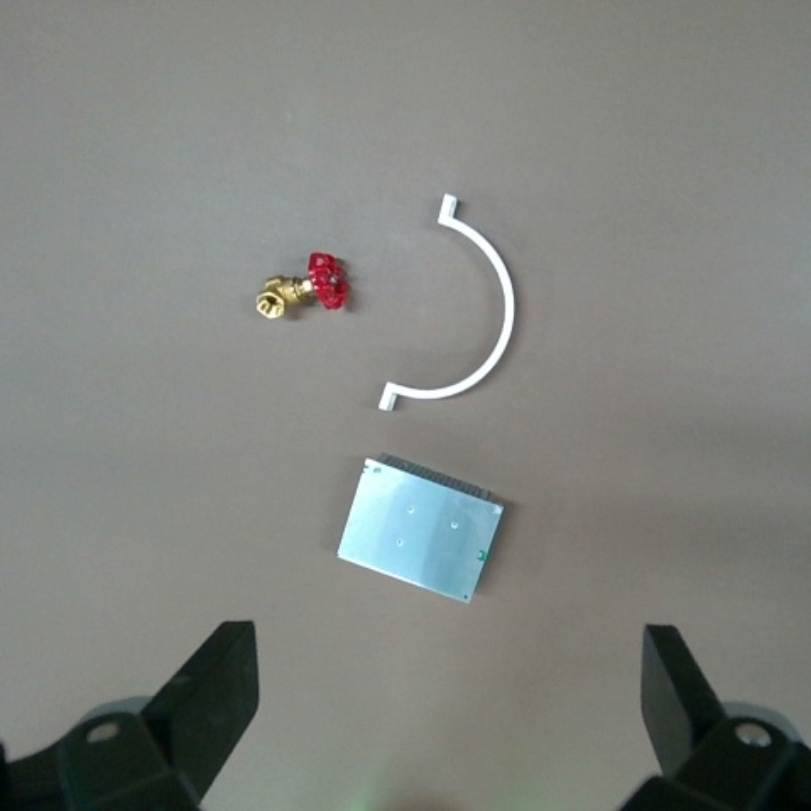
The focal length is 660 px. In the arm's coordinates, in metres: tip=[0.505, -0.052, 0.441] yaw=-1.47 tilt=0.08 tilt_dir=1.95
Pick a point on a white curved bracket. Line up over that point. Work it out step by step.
White curved bracket: at (392, 389)
Going straight down, the gripper lands at: (515, 426)
Error right in the image ~ -0.109 m
Error up in the image ~ 0.038 m
Image right, in the arm's axes = (cos(yaw), sin(yaw)) = (cos(-1.47), sin(-1.47)) = (0.101, -0.995)
Image up, in the arm's axes = (-sin(yaw), cos(yaw)) = (0.995, 0.101)
Move = error right * image right + error up * image up = -0.109 * (0.101, -0.995) + 0.038 * (0.995, 0.101) = (0.027, 0.112) m
Goal = tip + move = (0.505, -0.052) + (0.027, 0.112) = (0.532, 0.060) m
Distance to move = sqrt(0.027**2 + 0.112**2) = 0.115 m
Lined up already (within 0.02 m)? 0.115 >= 0.02, so no
